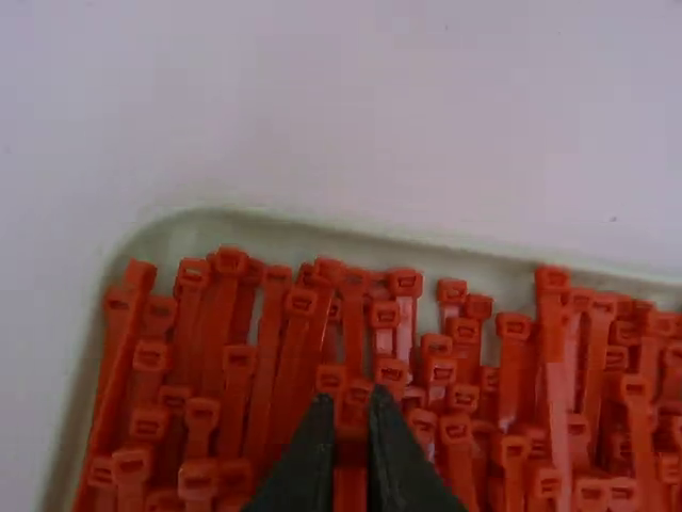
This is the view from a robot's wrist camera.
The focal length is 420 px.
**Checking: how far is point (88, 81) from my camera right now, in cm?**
14.2 centimeters

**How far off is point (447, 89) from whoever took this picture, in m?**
0.159 meters

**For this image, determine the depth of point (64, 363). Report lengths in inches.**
4.8 inches

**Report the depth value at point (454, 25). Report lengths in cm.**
16.5 centimeters

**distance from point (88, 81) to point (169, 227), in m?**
0.063 meters

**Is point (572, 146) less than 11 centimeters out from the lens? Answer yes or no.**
no

